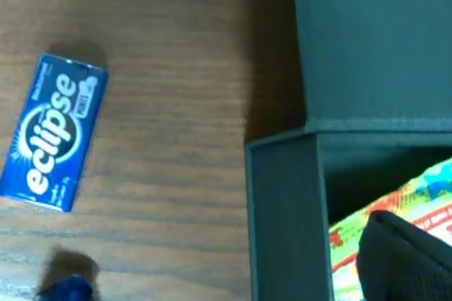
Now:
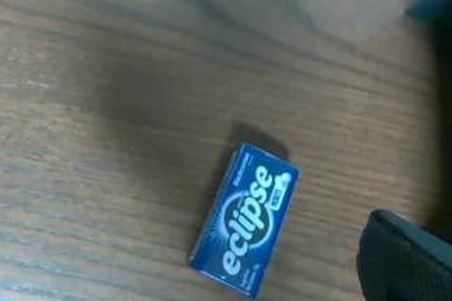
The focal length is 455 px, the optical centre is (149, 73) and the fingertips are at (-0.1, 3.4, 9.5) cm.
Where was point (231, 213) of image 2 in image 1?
[32, 129]
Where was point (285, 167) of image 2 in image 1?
[90, 71]
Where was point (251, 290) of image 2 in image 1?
[64, 205]
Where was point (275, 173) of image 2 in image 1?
[79, 79]
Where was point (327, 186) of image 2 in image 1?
[153, 83]
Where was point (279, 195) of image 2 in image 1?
[85, 101]
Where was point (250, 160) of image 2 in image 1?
[49, 71]
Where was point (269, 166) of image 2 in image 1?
[72, 73]
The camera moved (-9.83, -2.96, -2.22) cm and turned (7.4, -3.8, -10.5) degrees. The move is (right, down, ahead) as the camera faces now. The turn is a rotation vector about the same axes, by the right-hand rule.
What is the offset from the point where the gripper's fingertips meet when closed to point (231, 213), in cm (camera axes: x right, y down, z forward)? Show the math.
Same point in image 1: (32, 129)
Lens distortion: small
Without the rotation = (32, 129) rotated by (-7.4, 3.8, 10.5) degrees = (48, 168)
Shift in x = 48 − 231 = -183 px
Pixels from centre = 48 − 149 = -101 px
Depth = (focal length × move right − pixels from centre × move ahead) ÷ shift = (455 × (-9.83) − (-101) × (-2.22)) ÷ (-183) = (-4472.65 − 224.22) ÷ (-183) = -4696.87 ÷ (-183) = 25.7 cm
Right of the camera = (x − centre x) × depth ÷ focal length = (231 − 149) × 25.7 ÷ 455 = 4.6 cm
Down from the camera = (y − centre y) × depth ÷ focal length = (213 − 73) × 25.7 ÷ 455 = 7.9 cm
Offset = (right, down, depth) − fingertips = (4.6, 7.9, 25.7) − (-0.1, 3.4, 9.5) = (4.7, 4.5, 16.2) cm
Between the fingers? no
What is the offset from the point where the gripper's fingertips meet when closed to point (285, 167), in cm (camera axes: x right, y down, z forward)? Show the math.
Same point in image 1: (90, 71)
Lens distortion: small
Without the rotation = (90, 71) rotated by (-7.4, 3.8, 10.5) degrees = (116, 122)
Shift in x = 116 − 285 = -169 px
Pixels from centre = 116 − 149 = -33 px
Depth = (focal length × move right − pixels from centre × move ahead) ÷ shift = (455 × (-9.83) − (-33) × (-2.22)) ÷ (-169) = (-4472.65 − 73.26) ÷ (-169) = -4545.91 ÷ (-169) = 26.9 cm
Right of the camera = (x − centre x) × depth ÷ focal length = (285 − 149) × 26.9 ÷ 455 = 8.0 cm
Down from the camera = (y − centre y) × depth ÷ focal length = (167 − 73) × 26.9 ÷ 455 = 5.6 cm
Offset = (right, down, depth) − fingertips = (8.0, 5.6, 26.9) − (-0.1, 3.4, 9.5) = (8.1, 2.2, 17.4) cm
Between the fingers? no
